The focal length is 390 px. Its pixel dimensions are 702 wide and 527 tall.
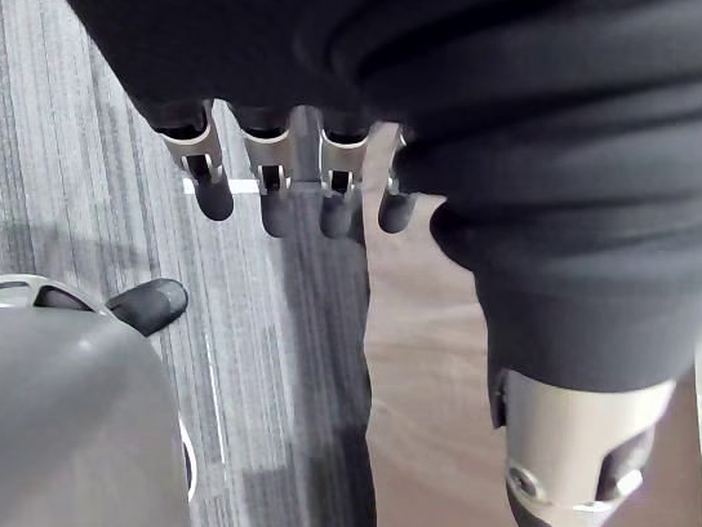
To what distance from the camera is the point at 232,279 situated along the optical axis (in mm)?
614

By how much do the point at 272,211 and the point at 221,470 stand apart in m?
0.553

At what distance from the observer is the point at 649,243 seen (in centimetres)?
5.3

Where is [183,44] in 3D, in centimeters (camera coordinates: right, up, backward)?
(-3.1, 4.1, -7.6)

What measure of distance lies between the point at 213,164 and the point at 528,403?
0.128 m

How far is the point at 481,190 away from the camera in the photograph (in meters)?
0.058

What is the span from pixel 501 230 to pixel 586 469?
0.172ft

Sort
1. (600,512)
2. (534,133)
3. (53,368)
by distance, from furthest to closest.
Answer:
(53,368)
(600,512)
(534,133)

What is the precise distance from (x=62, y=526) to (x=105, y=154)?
0.536m

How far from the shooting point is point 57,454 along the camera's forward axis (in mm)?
159

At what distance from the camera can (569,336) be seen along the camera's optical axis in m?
0.062

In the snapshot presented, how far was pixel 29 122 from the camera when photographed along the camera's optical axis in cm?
53.0

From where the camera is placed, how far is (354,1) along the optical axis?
55 mm

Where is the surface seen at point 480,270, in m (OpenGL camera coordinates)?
(0.023, -0.001, -0.068)

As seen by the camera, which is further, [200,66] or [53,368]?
[53,368]

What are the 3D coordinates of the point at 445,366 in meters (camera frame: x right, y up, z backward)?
(0.107, -0.117, -0.437)

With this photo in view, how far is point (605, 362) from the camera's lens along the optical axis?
0.062m

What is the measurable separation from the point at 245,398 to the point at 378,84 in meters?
0.620

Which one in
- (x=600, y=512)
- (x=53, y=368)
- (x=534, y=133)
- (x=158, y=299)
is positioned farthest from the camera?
(x=158, y=299)

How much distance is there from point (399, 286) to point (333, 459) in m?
0.342

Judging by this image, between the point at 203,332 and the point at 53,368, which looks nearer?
the point at 53,368

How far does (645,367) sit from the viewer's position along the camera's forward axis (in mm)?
61

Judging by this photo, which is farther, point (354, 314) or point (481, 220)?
point (354, 314)
